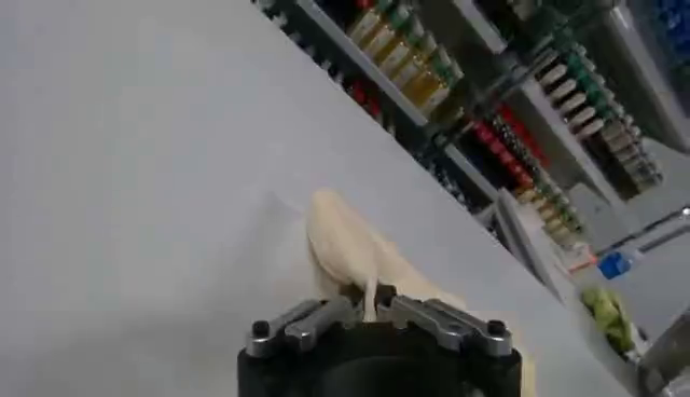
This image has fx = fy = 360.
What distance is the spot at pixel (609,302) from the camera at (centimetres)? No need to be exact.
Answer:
105 centimetres
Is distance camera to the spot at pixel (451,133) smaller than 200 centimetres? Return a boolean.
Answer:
true
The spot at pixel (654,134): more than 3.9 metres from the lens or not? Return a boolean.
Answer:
false
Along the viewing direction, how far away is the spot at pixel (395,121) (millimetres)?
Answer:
1559 millimetres
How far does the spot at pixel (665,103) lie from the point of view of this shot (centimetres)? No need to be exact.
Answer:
140 centimetres
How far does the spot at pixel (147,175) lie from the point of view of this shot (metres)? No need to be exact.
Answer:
0.20 metres
